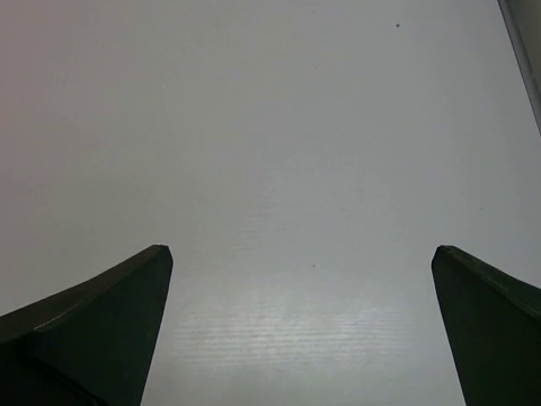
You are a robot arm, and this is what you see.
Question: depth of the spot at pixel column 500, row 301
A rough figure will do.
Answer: Maybe 93 millimeters.

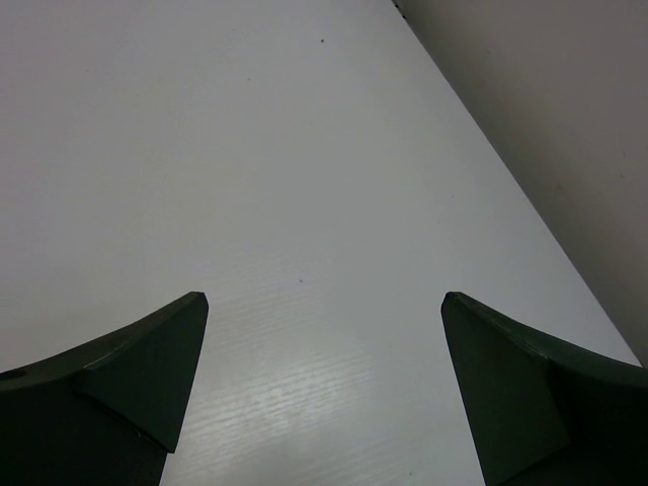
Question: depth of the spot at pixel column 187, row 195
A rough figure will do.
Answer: Maybe 314 millimeters.

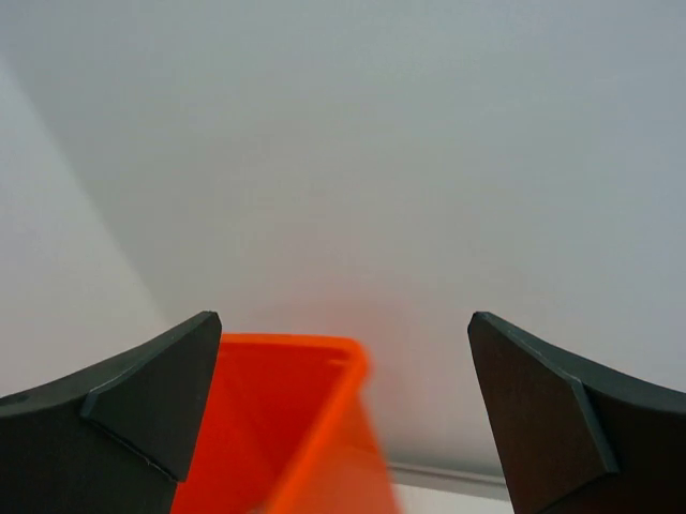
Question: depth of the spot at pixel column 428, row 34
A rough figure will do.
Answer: Maybe 413 millimeters.

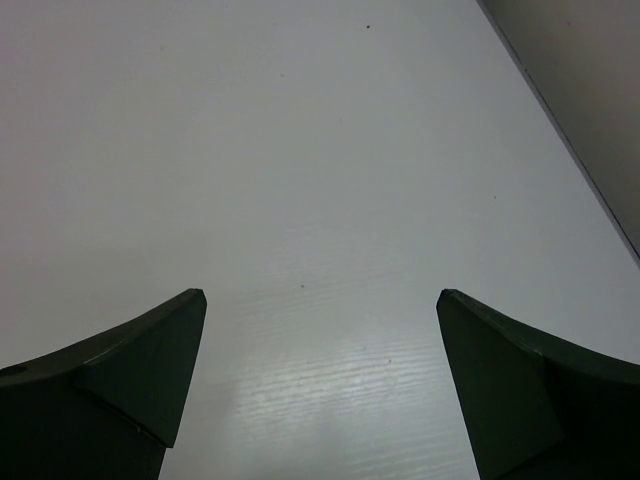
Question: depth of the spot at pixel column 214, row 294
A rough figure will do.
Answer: Maybe 289 millimeters.

